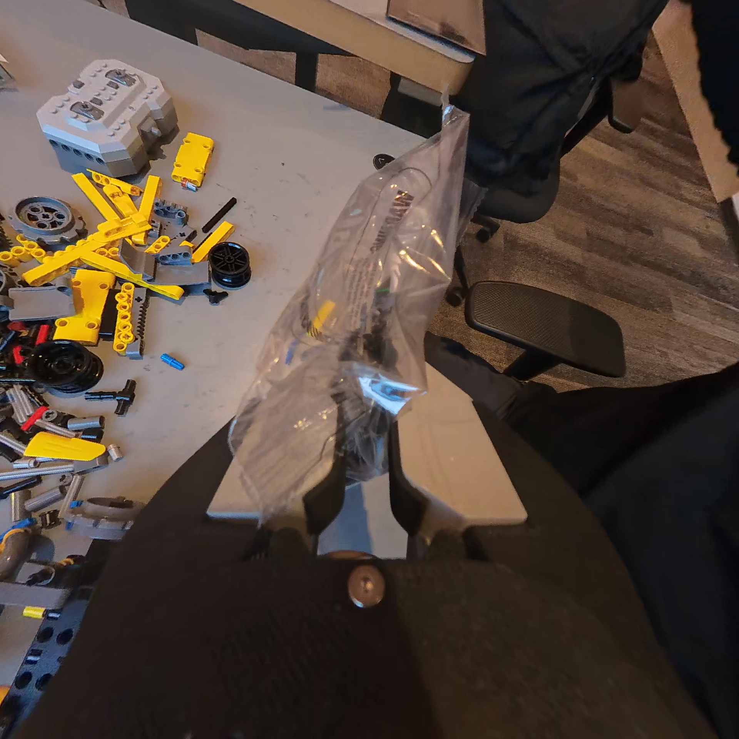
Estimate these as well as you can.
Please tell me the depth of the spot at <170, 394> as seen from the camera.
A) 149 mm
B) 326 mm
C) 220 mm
C
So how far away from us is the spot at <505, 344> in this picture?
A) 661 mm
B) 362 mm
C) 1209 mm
C
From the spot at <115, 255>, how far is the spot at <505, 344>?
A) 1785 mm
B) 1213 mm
B
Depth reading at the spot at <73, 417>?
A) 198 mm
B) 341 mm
A
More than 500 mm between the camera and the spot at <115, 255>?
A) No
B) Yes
A
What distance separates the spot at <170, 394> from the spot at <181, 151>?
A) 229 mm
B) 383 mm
A
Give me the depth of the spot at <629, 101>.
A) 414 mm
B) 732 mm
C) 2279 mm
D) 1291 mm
B
